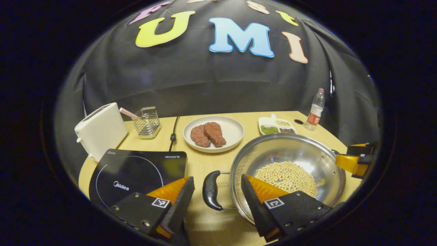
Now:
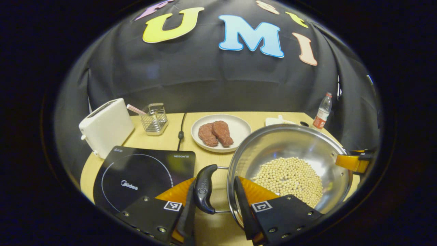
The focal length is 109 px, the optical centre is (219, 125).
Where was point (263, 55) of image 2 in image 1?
[253, 55]
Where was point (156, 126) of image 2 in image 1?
[149, 130]
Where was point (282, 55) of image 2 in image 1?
[272, 55]
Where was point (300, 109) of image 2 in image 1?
[293, 107]
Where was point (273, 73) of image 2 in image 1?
[263, 73]
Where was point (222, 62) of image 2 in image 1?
[213, 64]
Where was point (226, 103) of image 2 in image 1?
[218, 105]
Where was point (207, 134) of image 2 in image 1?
[199, 135]
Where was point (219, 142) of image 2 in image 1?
[211, 143]
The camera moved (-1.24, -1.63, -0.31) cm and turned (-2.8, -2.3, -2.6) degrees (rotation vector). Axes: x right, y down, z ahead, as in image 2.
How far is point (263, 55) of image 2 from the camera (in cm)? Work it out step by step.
Same point in image 1: (253, 55)
Lens distortion: too large to triangulate
Estimated depth ≈ 41.1 cm
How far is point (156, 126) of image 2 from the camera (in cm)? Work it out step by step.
Same point in image 1: (149, 130)
Lens distortion: too large to triangulate
Estimated depth ≈ 38.8 cm
